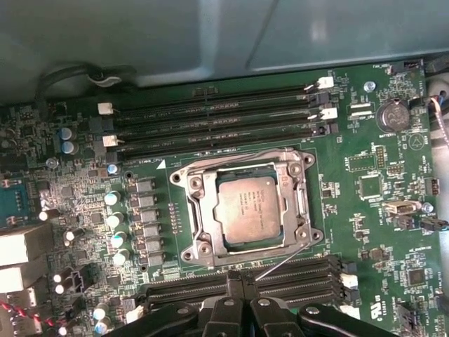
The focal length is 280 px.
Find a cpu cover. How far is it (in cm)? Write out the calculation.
Position in the image: (297, 205)
Edges: (188, 216), (307, 199)
Apparent size = sqrt((307 - 188)^2 + (216 - 199)^2) = 120 px
Physical size: about 8.4 cm
Distance = focal length * physical size / apparent size = 280 * 8.4 / 120 = 19.6 cm
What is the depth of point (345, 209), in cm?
20.3
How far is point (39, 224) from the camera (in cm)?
18.3
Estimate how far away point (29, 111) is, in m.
0.185
